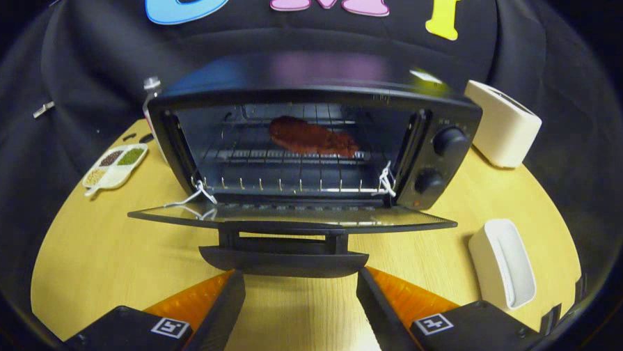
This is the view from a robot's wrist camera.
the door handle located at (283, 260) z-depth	13.4cm.
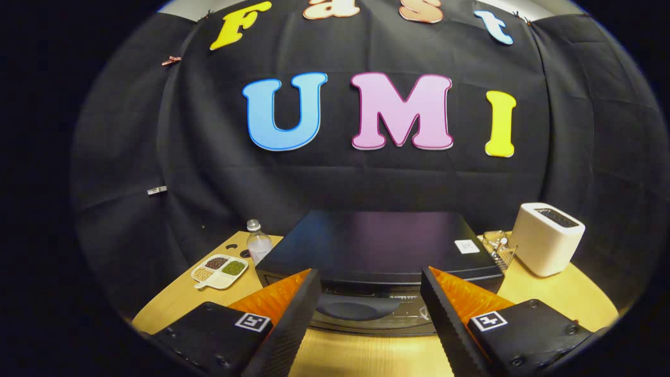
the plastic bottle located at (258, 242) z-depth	40.4cm.
